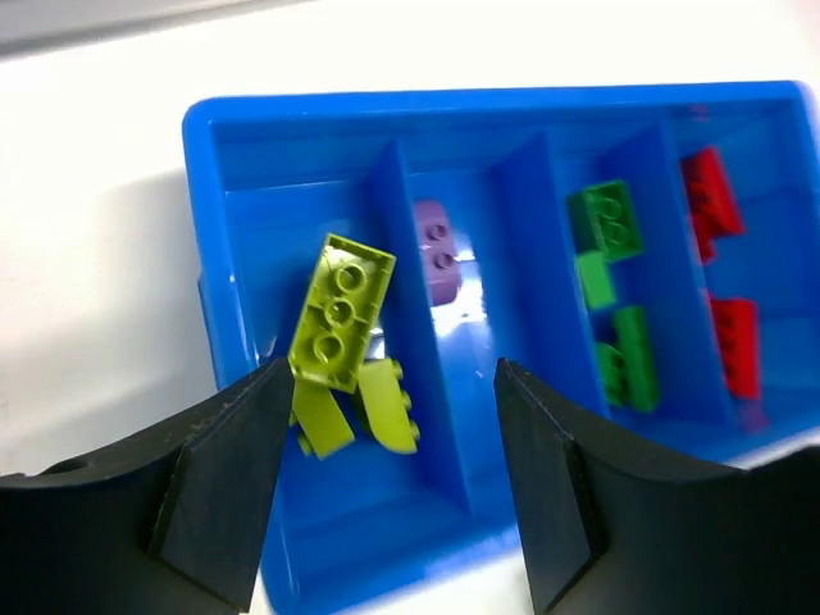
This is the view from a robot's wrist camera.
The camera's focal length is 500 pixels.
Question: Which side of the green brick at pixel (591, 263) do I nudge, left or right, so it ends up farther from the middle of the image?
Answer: left

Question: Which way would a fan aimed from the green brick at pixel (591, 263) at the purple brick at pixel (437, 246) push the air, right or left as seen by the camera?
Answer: left

